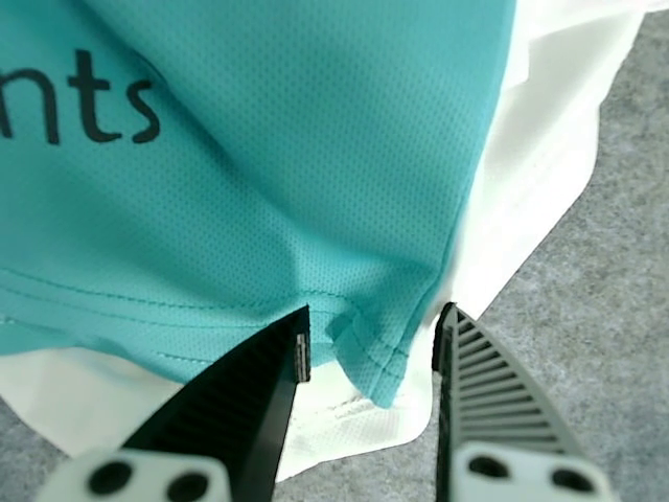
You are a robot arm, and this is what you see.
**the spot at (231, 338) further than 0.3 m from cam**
No

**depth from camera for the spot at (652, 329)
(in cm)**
I'd say 15.1 cm.

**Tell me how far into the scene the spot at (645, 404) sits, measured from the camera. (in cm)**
16.1 cm, roughly.

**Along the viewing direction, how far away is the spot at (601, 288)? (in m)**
It's 0.145 m away.

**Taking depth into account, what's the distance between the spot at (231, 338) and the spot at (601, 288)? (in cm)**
It comes to 11.1 cm.

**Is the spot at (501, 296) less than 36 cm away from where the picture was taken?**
Yes

